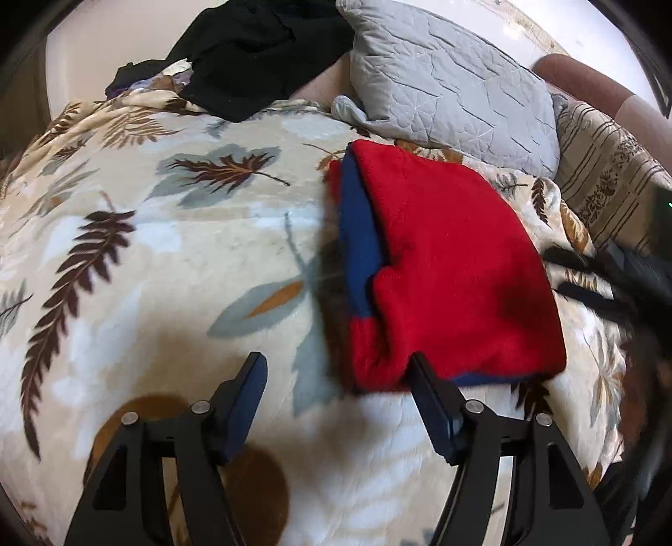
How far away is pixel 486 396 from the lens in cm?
14.9

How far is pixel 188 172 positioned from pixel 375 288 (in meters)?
0.223

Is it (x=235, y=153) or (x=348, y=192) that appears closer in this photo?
(x=348, y=192)

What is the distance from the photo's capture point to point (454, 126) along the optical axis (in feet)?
1.072

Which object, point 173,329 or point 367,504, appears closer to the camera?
point 367,504

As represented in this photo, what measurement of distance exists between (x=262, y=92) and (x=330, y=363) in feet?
1.451

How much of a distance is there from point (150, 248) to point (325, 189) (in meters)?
0.170

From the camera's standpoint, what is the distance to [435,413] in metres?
0.079

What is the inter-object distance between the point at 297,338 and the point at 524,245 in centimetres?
22.1

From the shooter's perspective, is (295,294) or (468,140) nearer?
(295,294)

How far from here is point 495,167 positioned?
0.352m

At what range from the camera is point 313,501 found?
3.78 inches

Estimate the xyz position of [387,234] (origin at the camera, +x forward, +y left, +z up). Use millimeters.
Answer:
(155, -32, 35)

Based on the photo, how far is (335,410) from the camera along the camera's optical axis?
0.129 metres

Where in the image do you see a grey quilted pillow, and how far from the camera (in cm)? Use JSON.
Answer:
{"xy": [449, 93], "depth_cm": 30.7}

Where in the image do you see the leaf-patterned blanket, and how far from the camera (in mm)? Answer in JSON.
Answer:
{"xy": [168, 252], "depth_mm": 161}

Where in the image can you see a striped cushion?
(604, 177)

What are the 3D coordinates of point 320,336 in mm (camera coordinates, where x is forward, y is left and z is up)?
(154, 9, -28)

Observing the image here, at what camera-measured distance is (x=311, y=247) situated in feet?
0.633

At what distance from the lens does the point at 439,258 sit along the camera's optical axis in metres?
0.148
